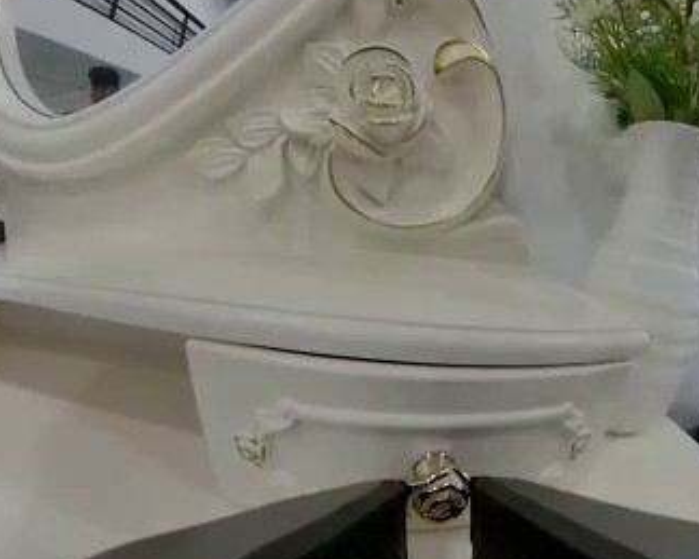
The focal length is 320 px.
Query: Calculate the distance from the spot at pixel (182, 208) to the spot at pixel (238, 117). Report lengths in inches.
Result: Somewhere around 2.9 inches.
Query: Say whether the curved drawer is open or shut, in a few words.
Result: Shut or nearly shut
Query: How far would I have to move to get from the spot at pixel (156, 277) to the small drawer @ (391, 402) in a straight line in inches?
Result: approx 4.2 inches
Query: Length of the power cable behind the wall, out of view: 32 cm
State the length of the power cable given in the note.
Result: The power cable is 32 cm long.
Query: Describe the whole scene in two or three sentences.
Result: A dark two-fingered gripper is at the shiny knob of a drawer in an ornate white piece of furniture. Above the drawer is a shelf, with a carved rose and leaves trimmed in gold beside a mirror. A white vase with green foliage stands on the right.
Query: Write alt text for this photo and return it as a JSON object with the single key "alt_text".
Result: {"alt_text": "A gripper at the metallic knob of a small drawer on an ornate white vanity with a carved rose, a mirror and a white vase of greenery."}
